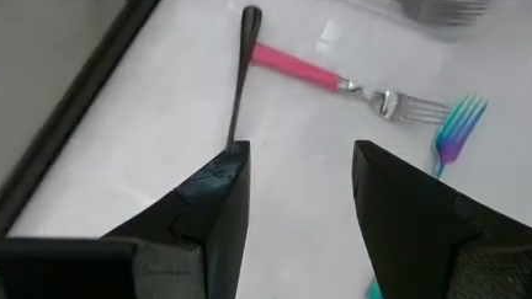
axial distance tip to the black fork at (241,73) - 25.9 centimetres
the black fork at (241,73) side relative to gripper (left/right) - left
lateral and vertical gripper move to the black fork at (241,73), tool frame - 3.1 centimetres left; 5.2 centimetres down
